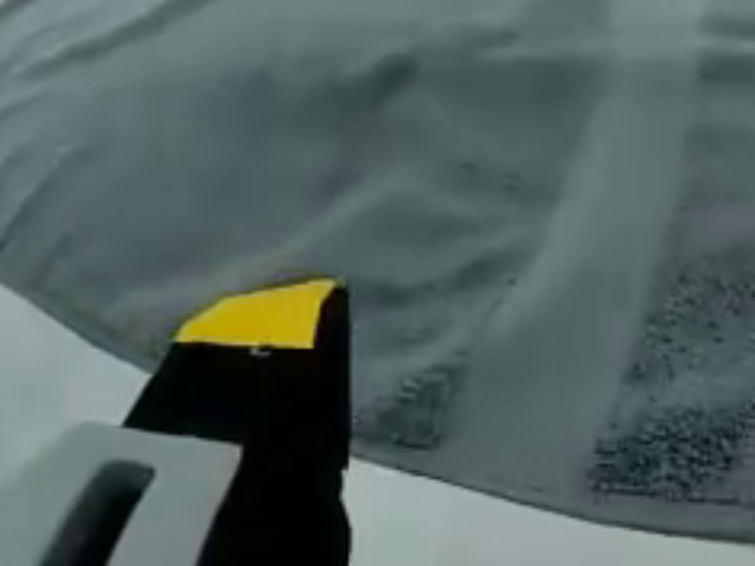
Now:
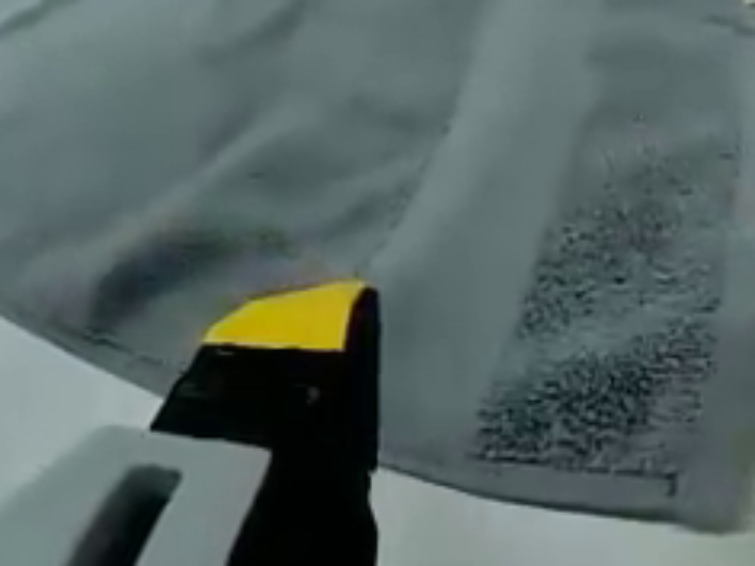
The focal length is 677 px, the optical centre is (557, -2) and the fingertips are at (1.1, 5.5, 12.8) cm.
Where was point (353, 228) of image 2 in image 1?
[468, 282]
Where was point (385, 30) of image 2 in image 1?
[487, 98]
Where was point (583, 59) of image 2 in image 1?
[682, 140]
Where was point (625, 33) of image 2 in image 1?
[718, 119]
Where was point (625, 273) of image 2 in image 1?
[723, 333]
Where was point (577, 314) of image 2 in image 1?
[681, 368]
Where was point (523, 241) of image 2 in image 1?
[630, 300]
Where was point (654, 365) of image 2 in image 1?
[748, 412]
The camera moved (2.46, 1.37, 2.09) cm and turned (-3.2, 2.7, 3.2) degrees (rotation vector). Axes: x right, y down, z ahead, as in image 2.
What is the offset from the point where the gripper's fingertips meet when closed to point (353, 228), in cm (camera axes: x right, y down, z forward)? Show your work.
Same point in image 1: (468, 282)
Lens distortion: too large to triangulate
Depth ≈ 16.8 cm
Right of the camera ≈ -5.5 cm
Down from the camera ≈ 6.2 cm
From the fingertips = (right, down, depth) - fingertips = (-5.5, 6.2, 16.8) - (1.1, 5.5, 12.8) = (-6.6, 0.7, 4.0) cm
Between the fingers? no
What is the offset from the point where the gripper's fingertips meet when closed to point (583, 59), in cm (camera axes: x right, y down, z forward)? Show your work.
Same point in image 1: (682, 140)
Lens distortion: small
Without the rotation = (682, 140) rotated by (3.2, -2.7, -3.2) degrees = (655, 94)
Disparity in x = 655 - 583 = 72 px
Pixels from centre = 655 - 557 = 98 px
Depth = (focal length * move right - pixels from centre * move ahead) / disparity = (677 * 2.46 - 98 * 2.09) / 72 = (1665.42 - 204.82) / 72 = 1460.6 / 72 = 20.3 cm
Right of the camera = (x - centre x) * depth / focal length = (583 - 557) * 20.3 / 677 = 0.8 cm
Down from the camera = (y - centre y) * depth / focal length = (59 - (-2)) * 20.3 / 677 = 1.8 cm
From the fingertips = (right, down, depth) - fingertips = (0.8, 1.8, 20.3) - (1.1, 5.5, 12.8) = (-0.3, -3.7, 7.5) cm
Between the fingers? no
